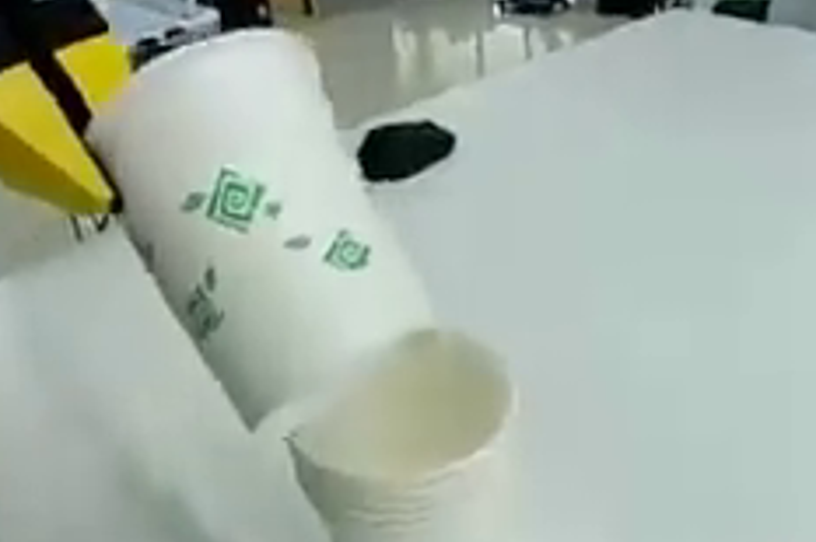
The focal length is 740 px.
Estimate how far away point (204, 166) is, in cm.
16.8
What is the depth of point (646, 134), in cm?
66.6
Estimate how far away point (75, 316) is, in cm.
50.5
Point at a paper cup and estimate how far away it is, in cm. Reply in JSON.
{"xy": [274, 260], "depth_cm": 16.6}
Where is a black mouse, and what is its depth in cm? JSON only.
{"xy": [397, 148], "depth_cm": 64.9}
